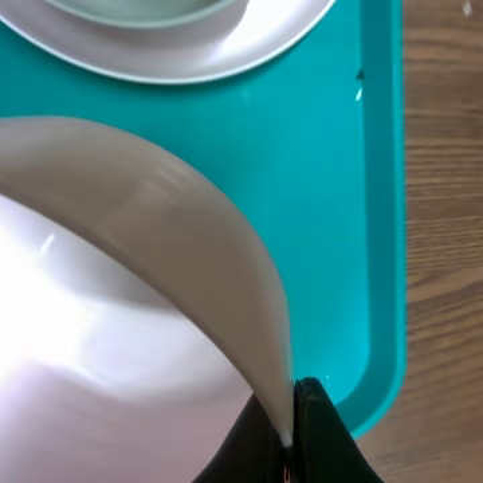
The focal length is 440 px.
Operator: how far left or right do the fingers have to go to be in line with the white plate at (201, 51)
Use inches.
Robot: From here, 1.5 inches left.
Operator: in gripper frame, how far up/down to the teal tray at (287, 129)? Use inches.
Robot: It's 1.1 inches up in the gripper's frame.
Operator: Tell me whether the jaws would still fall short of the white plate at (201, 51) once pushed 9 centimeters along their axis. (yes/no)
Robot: Yes
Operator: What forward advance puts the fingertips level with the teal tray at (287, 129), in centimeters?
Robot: Estimated 14.8 centimeters.
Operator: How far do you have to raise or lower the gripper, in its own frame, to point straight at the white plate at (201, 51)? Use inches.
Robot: Move the gripper 2.5 inches up.
